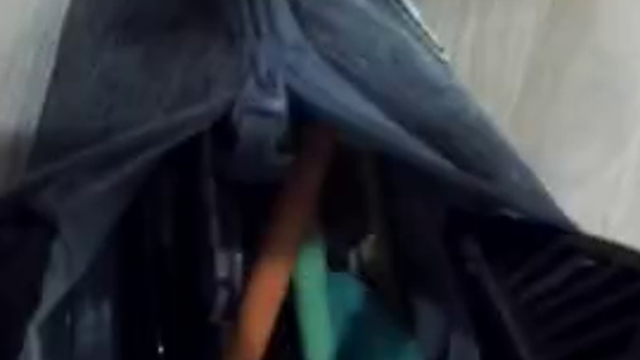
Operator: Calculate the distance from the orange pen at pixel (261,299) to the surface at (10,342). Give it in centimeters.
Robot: about 6.5 cm
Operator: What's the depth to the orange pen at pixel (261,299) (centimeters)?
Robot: about 21.6 cm
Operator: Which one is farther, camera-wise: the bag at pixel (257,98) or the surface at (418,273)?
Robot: the surface at (418,273)
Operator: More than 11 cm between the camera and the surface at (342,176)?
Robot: yes
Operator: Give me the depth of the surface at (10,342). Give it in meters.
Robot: about 0.174 m
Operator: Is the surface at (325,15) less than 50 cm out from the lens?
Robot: yes
